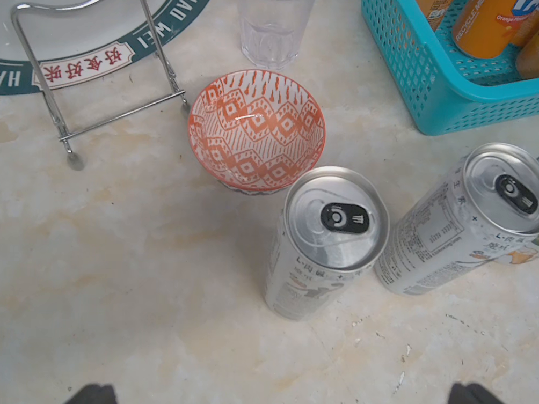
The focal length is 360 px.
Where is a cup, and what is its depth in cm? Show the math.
Position in the image: (268, 13)
Edge pixels: (238, 9), (313, 1)
Size in pixels = sqrt((313 - 238)^2 + (9 - 1)^2) = 75 px
Actual size ≈ 7.0 cm
Distance from the camera = focal length * actual size / size in pixels = 360 * 7.0 / 75 = 33.6 cm
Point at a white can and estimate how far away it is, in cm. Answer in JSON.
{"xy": [493, 203], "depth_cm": 19.3}
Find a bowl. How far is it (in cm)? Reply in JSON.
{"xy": [257, 118], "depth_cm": 34.7}
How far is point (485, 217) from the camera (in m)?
0.189
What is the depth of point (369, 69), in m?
0.417
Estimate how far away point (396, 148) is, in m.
0.373
